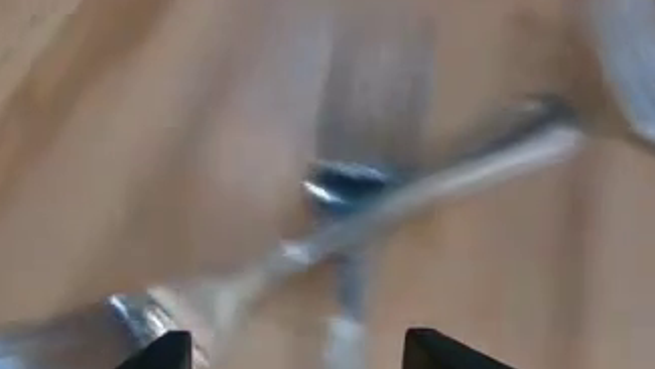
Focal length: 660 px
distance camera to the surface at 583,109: 219 millimeters
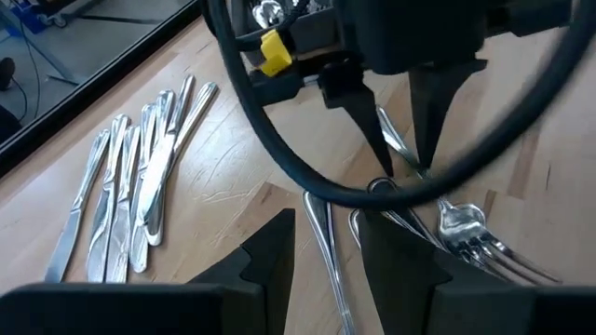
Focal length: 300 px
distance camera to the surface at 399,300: 73 millimeters
